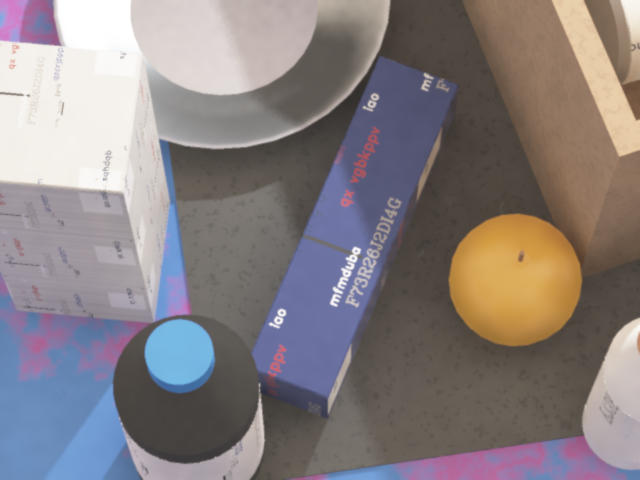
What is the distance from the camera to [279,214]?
1156 millimetres

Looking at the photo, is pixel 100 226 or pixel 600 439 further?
pixel 600 439

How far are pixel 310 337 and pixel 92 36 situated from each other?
0.215 m

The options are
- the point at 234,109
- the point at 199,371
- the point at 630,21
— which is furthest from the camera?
the point at 234,109

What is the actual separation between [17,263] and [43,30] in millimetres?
181

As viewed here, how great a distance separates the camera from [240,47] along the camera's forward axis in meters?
1.185

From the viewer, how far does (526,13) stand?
1.066 m

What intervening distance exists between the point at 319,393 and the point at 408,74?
0.180 metres

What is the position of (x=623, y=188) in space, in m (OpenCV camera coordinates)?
(0.144, -0.024, 1.029)

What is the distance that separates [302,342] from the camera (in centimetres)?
109.0

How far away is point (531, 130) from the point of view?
1.137 metres

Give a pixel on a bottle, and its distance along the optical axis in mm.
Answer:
[190, 401], 974 mm

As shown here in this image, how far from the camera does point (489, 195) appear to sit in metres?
1.160

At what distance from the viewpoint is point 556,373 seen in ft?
3.693

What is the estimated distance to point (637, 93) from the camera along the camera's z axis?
1177mm

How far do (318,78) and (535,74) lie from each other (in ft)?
0.445

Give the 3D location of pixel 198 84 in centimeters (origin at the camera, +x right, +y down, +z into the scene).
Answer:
(-6.6, -8.4, 117.7)

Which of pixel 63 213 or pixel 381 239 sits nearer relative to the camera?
pixel 63 213
